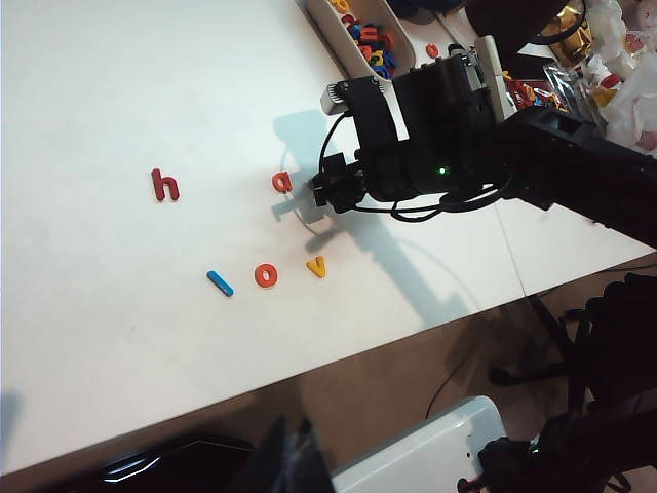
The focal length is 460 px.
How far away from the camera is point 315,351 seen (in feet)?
1.651

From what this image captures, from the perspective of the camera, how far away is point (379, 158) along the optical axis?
45.4 cm

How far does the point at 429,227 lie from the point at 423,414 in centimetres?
101.4

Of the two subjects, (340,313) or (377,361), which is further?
(377,361)

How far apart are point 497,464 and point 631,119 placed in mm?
780

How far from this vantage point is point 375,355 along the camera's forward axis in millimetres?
1447

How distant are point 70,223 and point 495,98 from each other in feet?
1.251

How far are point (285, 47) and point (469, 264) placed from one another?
39.1cm

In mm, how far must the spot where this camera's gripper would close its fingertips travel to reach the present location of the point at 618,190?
314

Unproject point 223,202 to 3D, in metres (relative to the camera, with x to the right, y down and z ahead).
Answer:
(-0.120, -0.047, 0.491)

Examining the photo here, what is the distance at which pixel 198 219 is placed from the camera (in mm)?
471

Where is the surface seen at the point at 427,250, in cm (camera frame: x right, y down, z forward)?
(12.4, 0.3, 64.1)

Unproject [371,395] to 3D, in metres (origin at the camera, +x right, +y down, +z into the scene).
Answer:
(0.102, 0.445, 1.399)

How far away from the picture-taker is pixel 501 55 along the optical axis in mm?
890

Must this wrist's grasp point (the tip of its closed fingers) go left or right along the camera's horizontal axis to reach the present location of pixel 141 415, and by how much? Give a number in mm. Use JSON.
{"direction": "left", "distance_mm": 157}

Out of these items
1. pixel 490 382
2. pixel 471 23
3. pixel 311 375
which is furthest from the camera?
pixel 490 382

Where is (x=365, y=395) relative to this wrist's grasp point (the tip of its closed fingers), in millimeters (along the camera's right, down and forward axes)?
(95, 403, 1293)

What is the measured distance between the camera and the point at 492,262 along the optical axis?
71.0cm

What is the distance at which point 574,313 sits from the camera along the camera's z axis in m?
1.903

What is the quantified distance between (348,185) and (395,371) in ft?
3.650

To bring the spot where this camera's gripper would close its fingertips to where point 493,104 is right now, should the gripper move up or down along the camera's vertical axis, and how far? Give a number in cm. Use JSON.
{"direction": "up", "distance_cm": 16.0}

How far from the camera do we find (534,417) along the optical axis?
69.50 inches

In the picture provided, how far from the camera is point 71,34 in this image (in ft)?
1.485

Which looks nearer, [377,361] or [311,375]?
[311,375]

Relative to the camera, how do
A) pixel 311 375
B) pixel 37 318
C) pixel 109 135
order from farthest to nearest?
1. pixel 311 375
2. pixel 109 135
3. pixel 37 318

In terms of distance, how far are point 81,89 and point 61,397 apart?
0.280 m

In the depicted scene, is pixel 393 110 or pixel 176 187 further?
pixel 393 110
